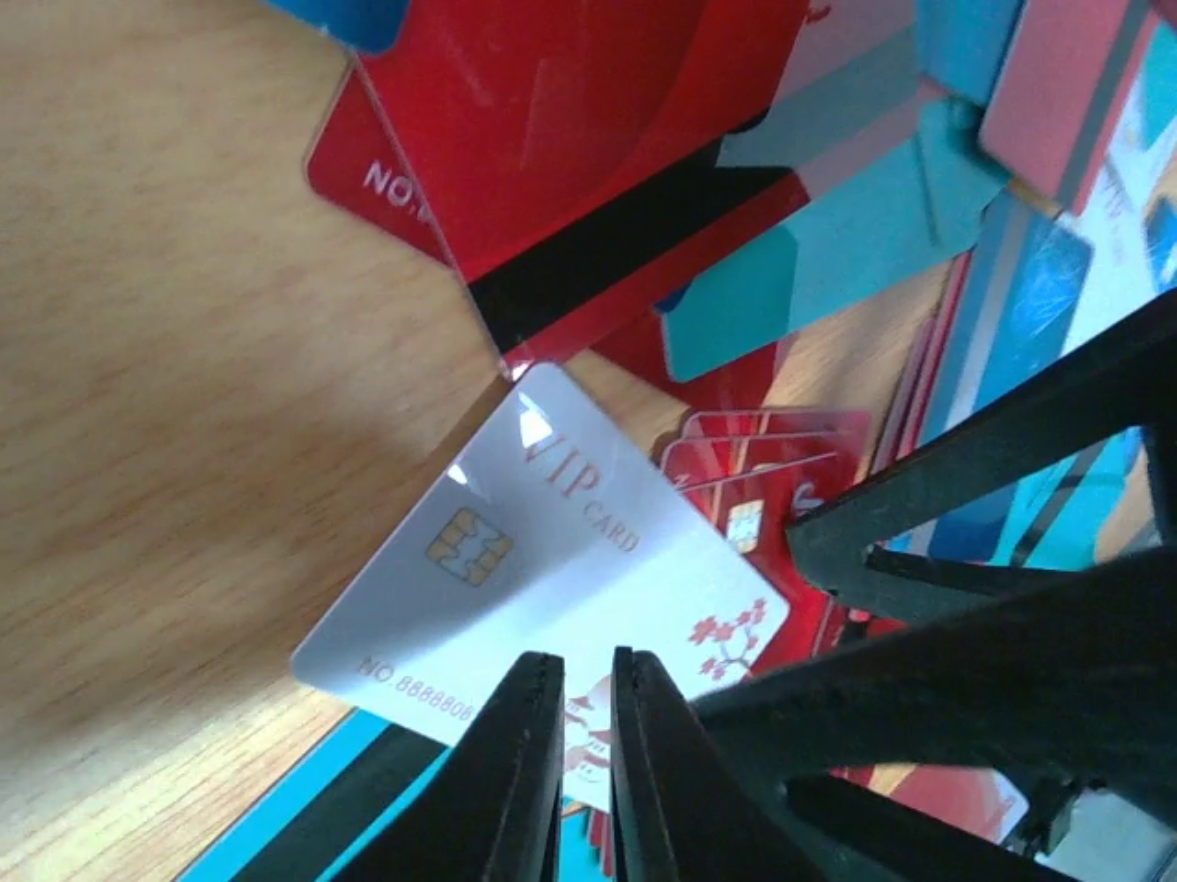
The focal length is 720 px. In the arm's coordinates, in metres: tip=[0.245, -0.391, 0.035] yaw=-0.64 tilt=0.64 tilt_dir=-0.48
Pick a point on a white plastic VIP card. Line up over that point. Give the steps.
White plastic VIP card: at (548, 542)
Spot straight below the gripper: (512, 619)
Offset right in the image ≈ 0.007 m
Offset up in the image ≈ 0.011 m
Image right, in the arm's axes = (cos(yaw), sin(yaw)) = (cos(-0.64), sin(-0.64)) = (0.802, -0.597)
Image up, in the arm's axes = (-sin(yaw), cos(yaw)) = (0.597, 0.802)
Move = offset right × image right + offset up × image up = 0.007 × (0.802, -0.597) + 0.011 × (0.597, 0.802) = (0.012, 0.005) m
New position = tip + move = (0.245, -0.391) + (0.012, 0.005) = (0.257, -0.386) m
Distance to move = √(0.012² + 0.005²) = 0.013 m
Lined up before the move (within 0.02 m)? 0.013 < 0.02, so yes
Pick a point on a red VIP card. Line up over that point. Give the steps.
Red VIP card: at (558, 129)
Spot straight below the gripper: (512, 619)
Offset right in the image ≈ 0.008 m
Offset up in the image ≈ 0.070 m
Image right, in the arm's axes = (cos(yaw), sin(yaw)) = (cos(-0.64), sin(-0.64)) = (0.802, -0.597)
Image up, in the arm's axes = (-sin(yaw), cos(yaw)) = (0.597, 0.802)
Move = offset right × image right + offset up × image up = 0.008 × (0.802, -0.597) + 0.070 × (0.597, 0.802) = (0.048, 0.051) m
New position = tip + move = (0.245, -0.391) + (0.048, 0.051) = (0.293, -0.340) m
Distance to move = √(0.048² + 0.051²) = 0.070 m
Lined up before the move (within 0.02 m)? 0.070 ≥ 0.02, so no
